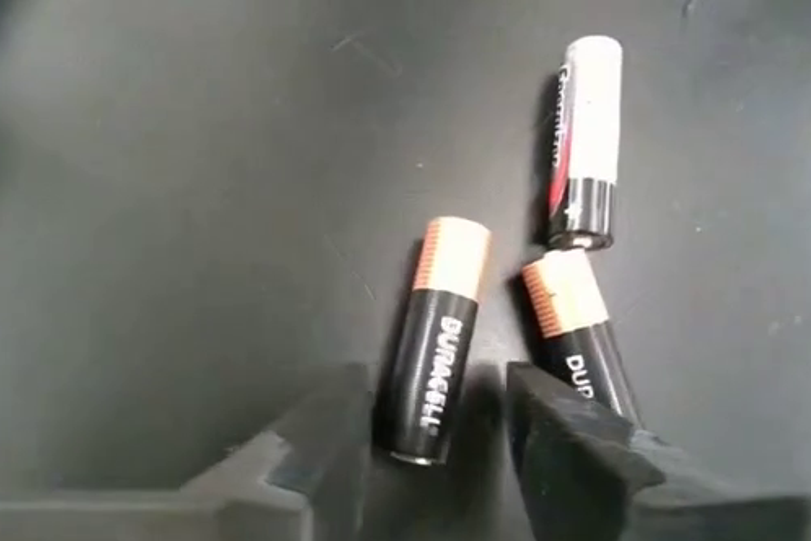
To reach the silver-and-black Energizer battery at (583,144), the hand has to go right.
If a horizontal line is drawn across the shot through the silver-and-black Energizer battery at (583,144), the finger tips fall below it.
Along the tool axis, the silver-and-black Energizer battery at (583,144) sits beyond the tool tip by 2.3 cm.
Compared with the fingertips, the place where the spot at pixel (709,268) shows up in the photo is higher.
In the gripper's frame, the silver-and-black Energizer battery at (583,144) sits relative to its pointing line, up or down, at 4.7 cm up.
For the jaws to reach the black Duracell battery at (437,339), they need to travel 0.0 cm to the right, 1.2 cm up and 0.3 cm back.
